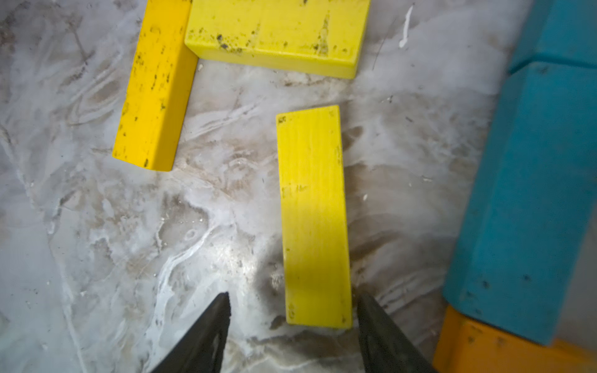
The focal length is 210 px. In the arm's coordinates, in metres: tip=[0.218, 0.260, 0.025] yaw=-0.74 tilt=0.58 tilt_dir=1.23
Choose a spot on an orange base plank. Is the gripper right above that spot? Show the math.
Orange base plank: pixel (484, 352)
Going straight down, the gripper lands at: (295, 304)
Error right in the image ≈ 0.071 m
Error up in the image ≈ -0.007 m
Image right, in the arm's axes = (cos(yaw), sin(yaw)) = (cos(-0.74), sin(-0.74)) = (0.738, -0.674)
Image up, in the arm's axes = (-sin(yaw), cos(yaw)) = (0.674, 0.738)
Move = error right * image right + error up * image up = 0.071 * (0.738, -0.674) + (-0.007) * (0.674, 0.738) = (0.048, -0.053) m
New position = tip + move = (0.218, 0.260) + (0.048, -0.053) = (0.266, 0.207) m
Distance to move = sqrt(0.048^2 + (-0.053)^2) = 0.072 m
Lined up (within 0.02 m)? 0.072 >= 0.02, so no
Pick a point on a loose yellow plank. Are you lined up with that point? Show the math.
Loose yellow plank: pixel (313, 216)
Going straight down, the gripper lands at: (295, 304)
Error right in the image ≈ 0.009 m
Error up in the image ≈ 0.038 m
Image right, in the arm's axes = (cos(yaw), sin(yaw)) = (cos(-0.74), sin(-0.74)) = (0.738, -0.674)
Image up, in the arm's axes = (-sin(yaw), cos(yaw)) = (0.674, 0.738)
Move = error right * image right + error up * image up = 0.009 * (0.738, -0.674) + 0.038 * (0.674, 0.738) = (0.032, 0.022) m
New position = tip + move = (0.218, 0.260) + (0.032, 0.022) = (0.250, 0.282) m
Distance to move = sqrt(0.032^2 + 0.022^2) = 0.039 m
Lined up (within 0.02 m)? 0.039 >= 0.02, so no
